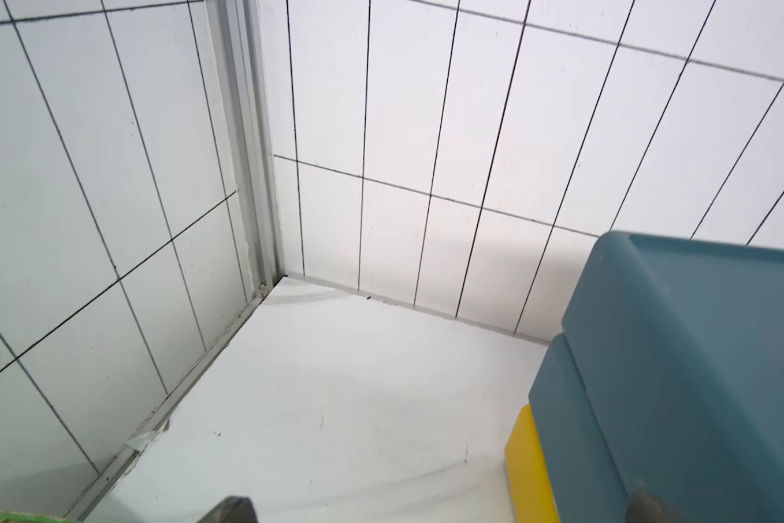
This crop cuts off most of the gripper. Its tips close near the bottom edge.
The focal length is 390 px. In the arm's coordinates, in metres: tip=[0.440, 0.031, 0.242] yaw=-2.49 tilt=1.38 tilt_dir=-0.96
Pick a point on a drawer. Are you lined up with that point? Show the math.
Drawer: pixel (755, 389)
Spot straight below the gripper: below the picture
Offset right in the picture ~ 0.128 m
Offset up in the picture ~ 0.049 m
Picture right, in the arm's axes = (cos(yaw), sin(yaw)) = (cos(-2.49), sin(-2.49)) = (-0.795, -0.606)
Picture up, in the arm's axes = (-sin(yaw), cos(yaw)) = (0.606, -0.795)
Move = offset right * picture right + offset up * picture up = 0.128 * (-0.795, -0.606) + 0.049 * (0.606, -0.795) = (-0.072, -0.117) m
Target = tip + move = (0.440, 0.031) + (-0.072, -0.117) = (0.368, -0.086) m
Distance to move = sqrt((-0.072)**2 + (-0.117)**2) = 0.137 m
Lined up (within 0.02 m)? 0.137 >= 0.02, so no
